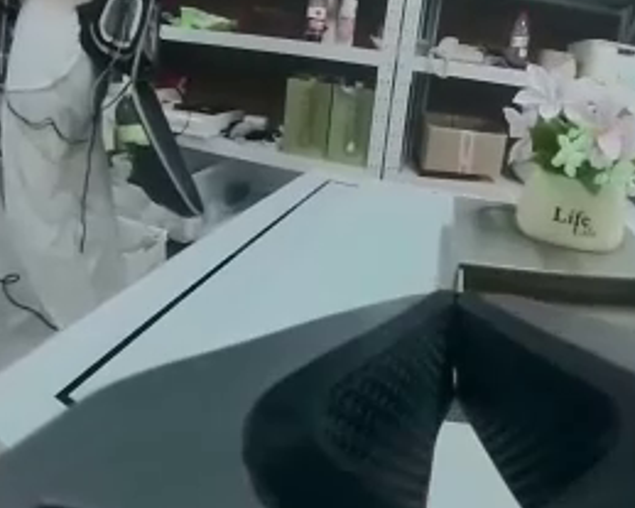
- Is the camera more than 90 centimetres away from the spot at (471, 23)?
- Yep.
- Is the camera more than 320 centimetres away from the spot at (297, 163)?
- Nope.
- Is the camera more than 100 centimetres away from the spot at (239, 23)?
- Yep.
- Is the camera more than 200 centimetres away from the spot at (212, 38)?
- Nope.
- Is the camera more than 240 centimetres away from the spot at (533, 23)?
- Nope.
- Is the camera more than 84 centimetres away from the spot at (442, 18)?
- Yep.
